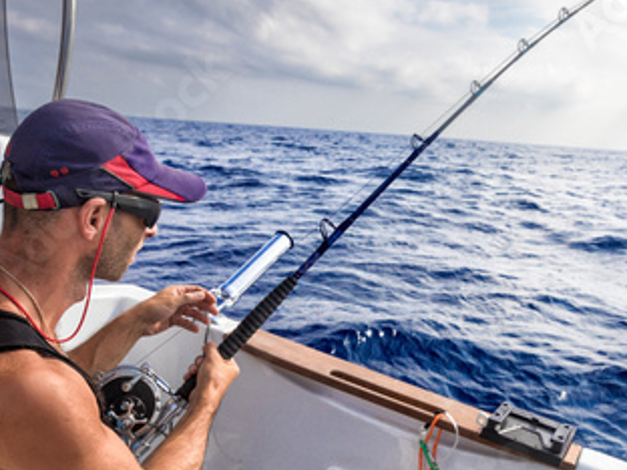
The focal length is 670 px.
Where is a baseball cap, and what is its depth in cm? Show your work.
Position in the image: (83, 159)
Endpoints: (7, 153), (201, 179)
Size in pixels = sqrt((201 - 7)^2 + (179 - 153)^2) = 196 px
Actual size ≈ 23.8 cm
Depth = focal length * actual size / size in pixels = 670 * 23.8 / 196 = 81.4 cm
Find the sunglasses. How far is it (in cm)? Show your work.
Position in the image: (127, 203)
Endpoints: (77, 189), (159, 213)
Size in pixels = sqrt((159 - 77)^2 + (213 - 189)^2) = 85 px
Actual size ≈ 11.1 cm
Depth = focal length * actual size / size in pixels = 670 * 11.1 / 85 = 87.5 cm
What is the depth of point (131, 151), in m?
0.860
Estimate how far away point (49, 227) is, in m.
0.810
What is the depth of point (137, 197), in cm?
86.4
